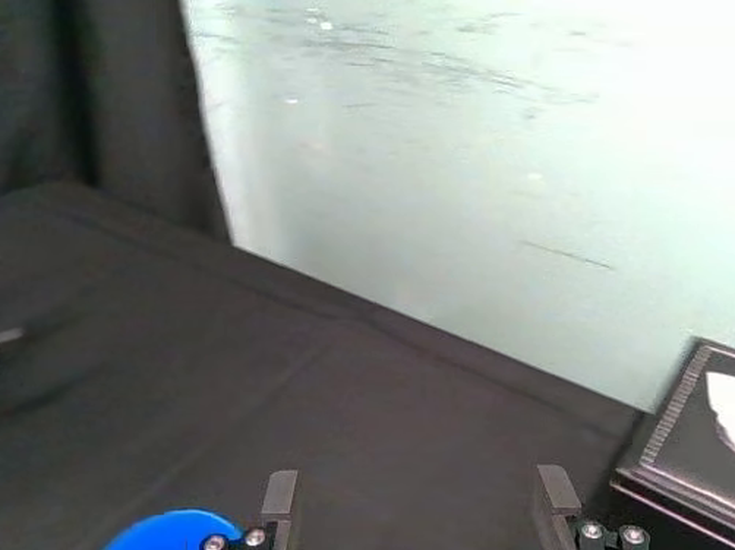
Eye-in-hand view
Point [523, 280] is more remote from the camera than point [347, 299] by 0.192 metres.
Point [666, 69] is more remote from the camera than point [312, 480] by 0.158 metres.
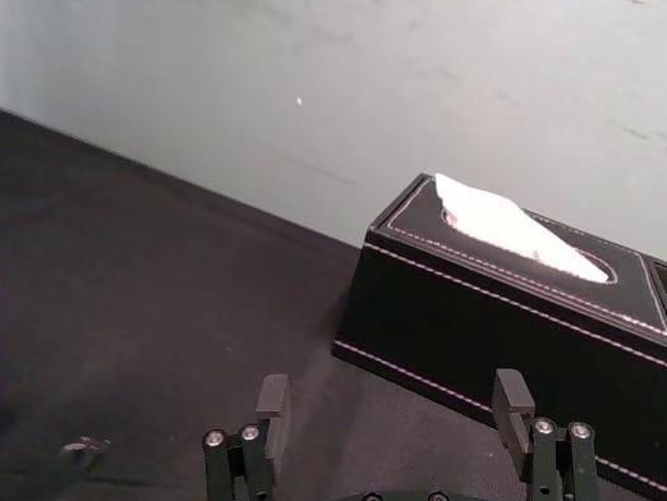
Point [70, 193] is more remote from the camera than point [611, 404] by 0.166 metres.
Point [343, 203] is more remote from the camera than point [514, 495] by 0.473 metres.
